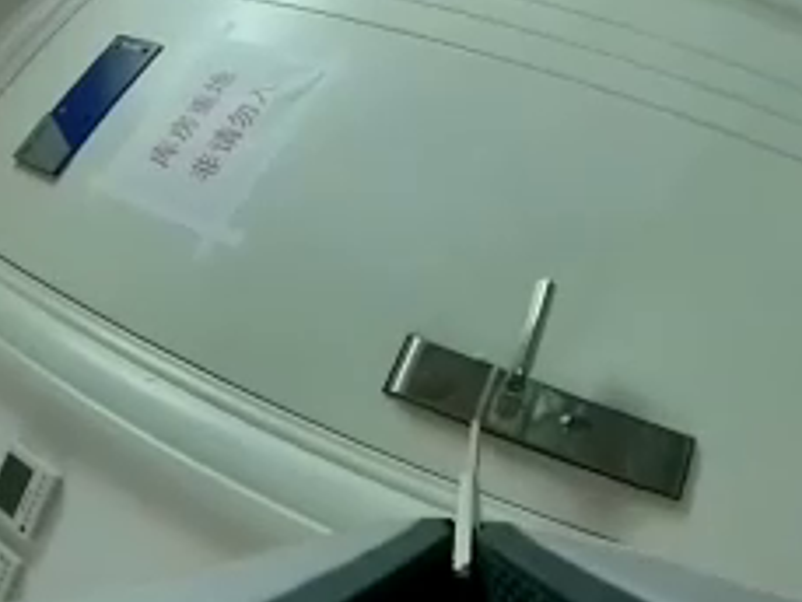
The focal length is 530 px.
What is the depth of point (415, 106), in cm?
70.9
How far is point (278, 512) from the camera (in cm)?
47.5
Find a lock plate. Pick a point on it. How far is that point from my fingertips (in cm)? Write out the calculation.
Where the fingertips would meet: pixel (439, 501), depth ≈ 10.7 cm
Lock plate: pixel (544, 421), depth ≈ 53.3 cm
Forward = object depth − fingertip depth = 53.3 − 10.7 = 42.6 cm
Right of the fingertips ≈ 8.2 cm
Down from the fingertips ≈ 12.3 cm
Distance = √(forward² + right² + down²) = √(42.6² + 8.2² + 12.3²) = 45.1 cm
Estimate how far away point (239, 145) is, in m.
0.67
